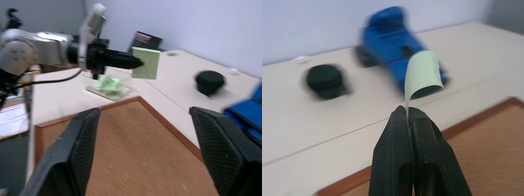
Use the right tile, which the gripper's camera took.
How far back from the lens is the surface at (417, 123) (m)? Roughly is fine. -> 0.07
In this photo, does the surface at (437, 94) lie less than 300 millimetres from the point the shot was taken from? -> No
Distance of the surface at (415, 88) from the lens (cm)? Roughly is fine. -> 9
